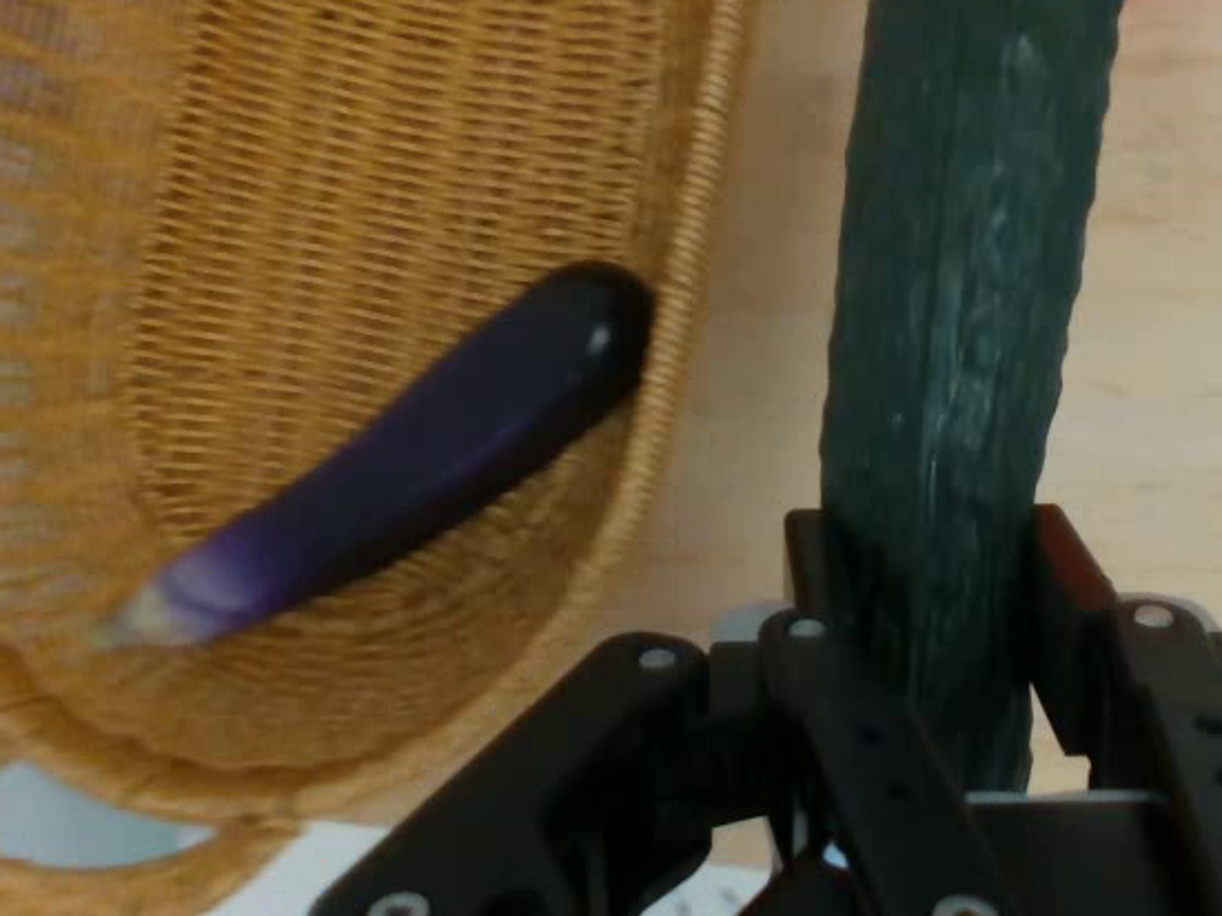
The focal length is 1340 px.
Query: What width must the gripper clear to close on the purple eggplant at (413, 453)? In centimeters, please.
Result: 3.8 cm
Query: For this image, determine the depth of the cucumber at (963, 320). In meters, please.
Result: 0.175 m
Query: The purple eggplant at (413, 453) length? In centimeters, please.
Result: 18.2 cm
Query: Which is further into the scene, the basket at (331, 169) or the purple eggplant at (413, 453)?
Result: the basket
